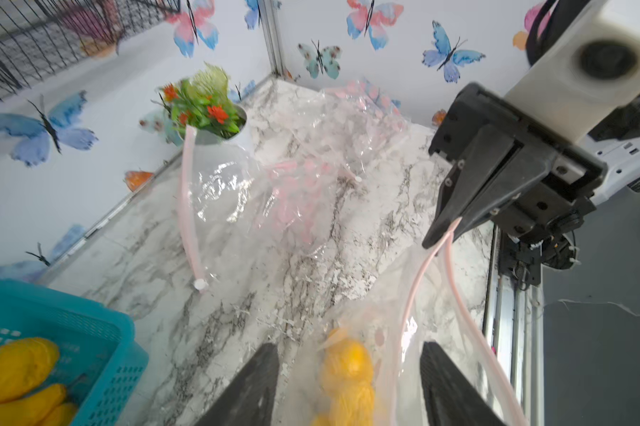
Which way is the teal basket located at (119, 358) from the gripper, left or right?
That's left.
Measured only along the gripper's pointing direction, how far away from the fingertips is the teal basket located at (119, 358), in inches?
Looks like 4.4 in.
